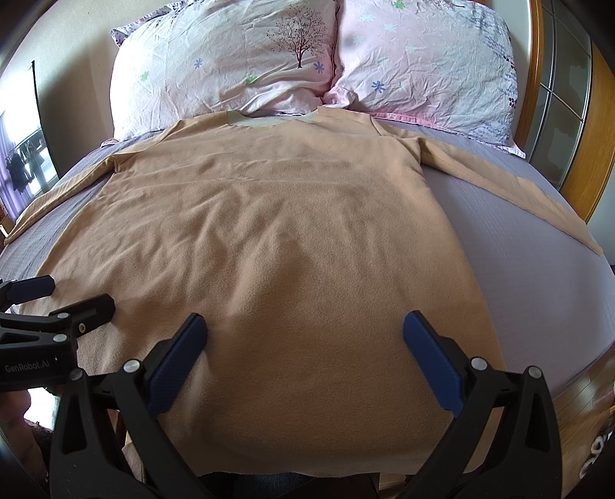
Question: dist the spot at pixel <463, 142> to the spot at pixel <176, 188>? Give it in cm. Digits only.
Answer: 50.3

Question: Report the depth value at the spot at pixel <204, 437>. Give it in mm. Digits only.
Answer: 75

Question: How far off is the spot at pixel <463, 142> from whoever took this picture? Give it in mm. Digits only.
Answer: 365

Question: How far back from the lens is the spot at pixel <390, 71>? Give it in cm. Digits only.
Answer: 31.6

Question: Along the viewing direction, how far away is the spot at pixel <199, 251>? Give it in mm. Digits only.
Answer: 144

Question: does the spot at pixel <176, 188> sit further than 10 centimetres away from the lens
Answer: yes

